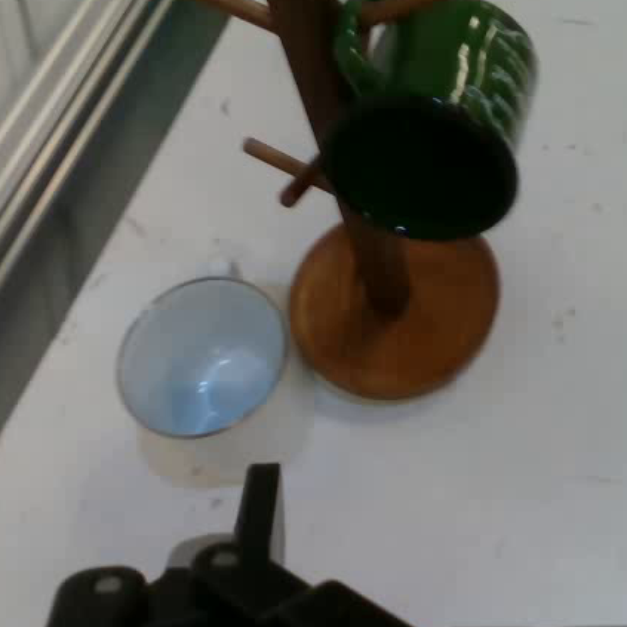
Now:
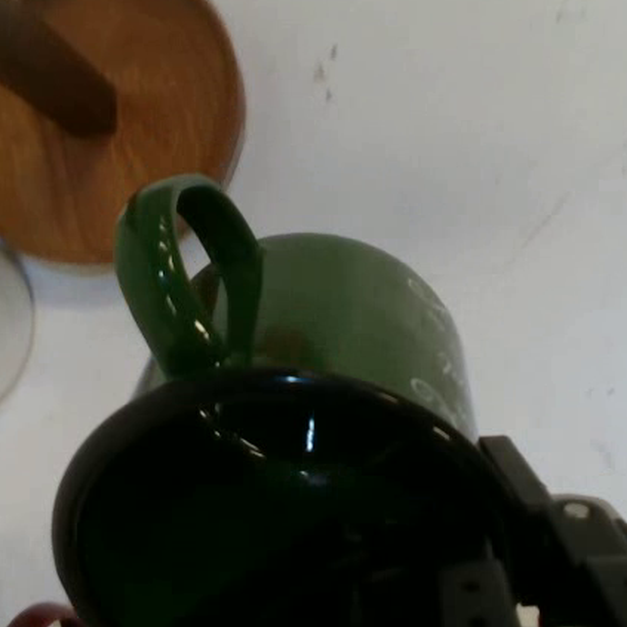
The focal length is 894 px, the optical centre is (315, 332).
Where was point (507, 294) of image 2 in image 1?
out of view
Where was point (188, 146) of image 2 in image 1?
[455, 341]
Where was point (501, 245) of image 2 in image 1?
out of view
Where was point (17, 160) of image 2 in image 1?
[331, 316]
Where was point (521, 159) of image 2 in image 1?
out of view
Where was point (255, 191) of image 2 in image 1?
[492, 385]
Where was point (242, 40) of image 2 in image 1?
[508, 285]
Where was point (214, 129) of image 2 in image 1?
[475, 336]
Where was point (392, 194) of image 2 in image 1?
[591, 416]
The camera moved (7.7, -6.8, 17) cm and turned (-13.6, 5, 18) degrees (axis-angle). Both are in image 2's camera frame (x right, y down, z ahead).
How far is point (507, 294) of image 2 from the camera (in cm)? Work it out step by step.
In image 1: out of view, so can't triangulate
Depth by eye ~ 37.8 cm
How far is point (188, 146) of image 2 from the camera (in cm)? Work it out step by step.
In image 1: (455, 341)
Lens distortion: small
Without the rotation = (455, 341) rotated by (13.6, -5, -18) degrees = (342, 97)
Disparity in x = 342 - 188 = 154 px
Pixels from centre = 342 - 315 = 27 px
Depth = (focal length * move right - pixels from centre * move ahead) / disparity = (894 * 7.7 - 27 * 17) / 154 = (6883.8 - 459) / 154 = 6424.8 / 154 = 41.7 cm
